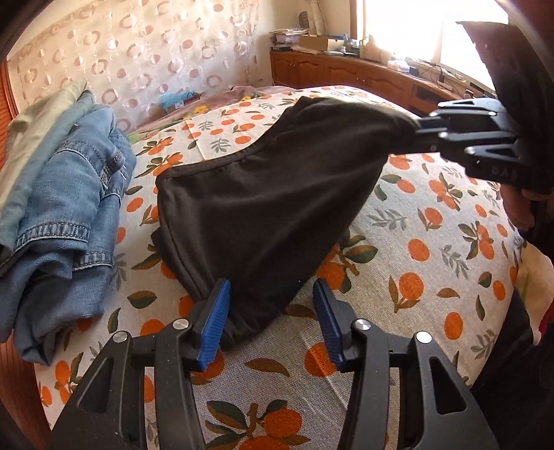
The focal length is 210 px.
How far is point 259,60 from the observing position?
1.635 m

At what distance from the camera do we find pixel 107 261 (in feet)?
0.412

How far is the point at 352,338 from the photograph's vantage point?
73mm

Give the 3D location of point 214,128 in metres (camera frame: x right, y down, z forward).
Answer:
(-0.084, -0.150, 0.275)

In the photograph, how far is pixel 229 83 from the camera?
166.5 cm

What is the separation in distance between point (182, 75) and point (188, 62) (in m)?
0.137

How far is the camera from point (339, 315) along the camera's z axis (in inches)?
3.25

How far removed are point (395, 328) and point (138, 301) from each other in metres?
0.175

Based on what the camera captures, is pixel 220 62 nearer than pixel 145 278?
No

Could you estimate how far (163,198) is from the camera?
0.146 metres

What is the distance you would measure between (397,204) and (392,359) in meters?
0.146

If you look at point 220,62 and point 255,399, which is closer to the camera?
point 255,399

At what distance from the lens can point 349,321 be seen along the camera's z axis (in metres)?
0.078

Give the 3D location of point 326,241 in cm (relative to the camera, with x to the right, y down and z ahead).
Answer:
(3.3, 0.6, 12.9)

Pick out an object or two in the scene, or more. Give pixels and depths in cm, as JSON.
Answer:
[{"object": "wooden cabinet", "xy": [346, 73], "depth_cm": 118.5}, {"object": "orange-print bed sheet", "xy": [432, 259], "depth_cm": 13.2}]

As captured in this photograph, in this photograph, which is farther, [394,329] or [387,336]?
[394,329]

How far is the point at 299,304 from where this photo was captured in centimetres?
12.4

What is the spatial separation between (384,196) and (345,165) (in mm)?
69
